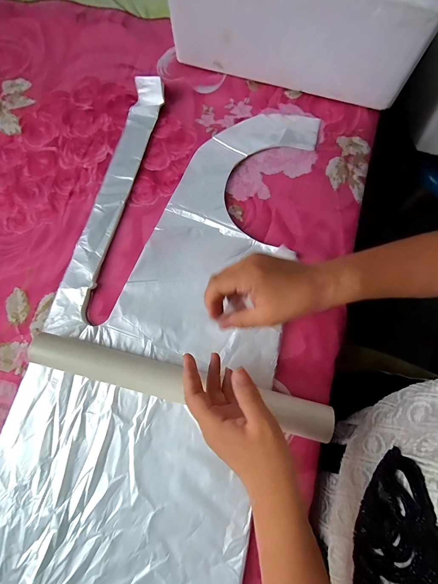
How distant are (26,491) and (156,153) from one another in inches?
19.40

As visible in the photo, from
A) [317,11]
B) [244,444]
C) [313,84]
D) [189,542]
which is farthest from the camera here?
[313,84]

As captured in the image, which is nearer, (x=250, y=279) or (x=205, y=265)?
(x=250, y=279)

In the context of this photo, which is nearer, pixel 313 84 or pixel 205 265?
pixel 205 265

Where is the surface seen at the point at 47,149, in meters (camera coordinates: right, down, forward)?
(-0.285, -0.238, 0.487)

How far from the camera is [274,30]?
0.42 metres

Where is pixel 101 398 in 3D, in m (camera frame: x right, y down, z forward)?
(-0.148, 0.134, 0.366)

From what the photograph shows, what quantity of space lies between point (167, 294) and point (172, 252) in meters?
0.06

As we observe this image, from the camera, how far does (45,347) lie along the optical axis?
0.35 m

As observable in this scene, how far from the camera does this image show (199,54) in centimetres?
48.3

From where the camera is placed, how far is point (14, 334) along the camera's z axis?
400mm

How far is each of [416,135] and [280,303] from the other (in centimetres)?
54.3

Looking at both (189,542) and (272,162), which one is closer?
(189,542)

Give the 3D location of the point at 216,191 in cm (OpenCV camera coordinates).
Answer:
(-0.4, -15.3, 44.2)

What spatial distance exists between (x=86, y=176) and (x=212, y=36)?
29.1cm

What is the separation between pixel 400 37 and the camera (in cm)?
37.0

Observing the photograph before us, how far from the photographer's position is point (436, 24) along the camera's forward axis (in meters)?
0.35

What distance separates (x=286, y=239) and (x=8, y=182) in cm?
44.8

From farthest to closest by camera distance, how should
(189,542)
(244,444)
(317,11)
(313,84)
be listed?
(313,84), (317,11), (189,542), (244,444)

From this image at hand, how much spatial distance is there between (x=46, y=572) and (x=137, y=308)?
0.987 feet

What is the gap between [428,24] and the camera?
35.1 cm

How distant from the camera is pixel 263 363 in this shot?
36.9 cm

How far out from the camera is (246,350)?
14.79 inches
